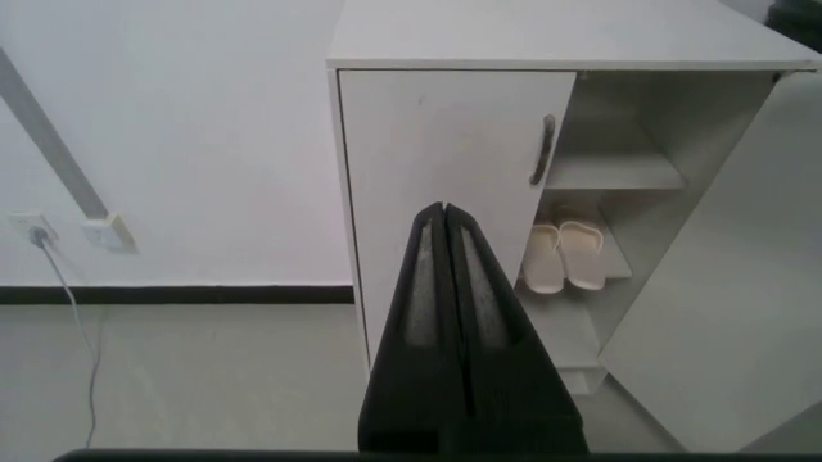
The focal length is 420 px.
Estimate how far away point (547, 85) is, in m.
0.40
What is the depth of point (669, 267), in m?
0.61
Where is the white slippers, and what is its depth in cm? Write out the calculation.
Location: (569, 252)
Opposite edges: (561, 255), (601, 255)
Size in pixels = 601 - 561 = 40 px
Physical size ≈ 7.0 cm
Depth = focal length * physical size / size in pixels = 420 * 7.0 / 40 = 73.5 cm
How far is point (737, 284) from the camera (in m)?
0.53
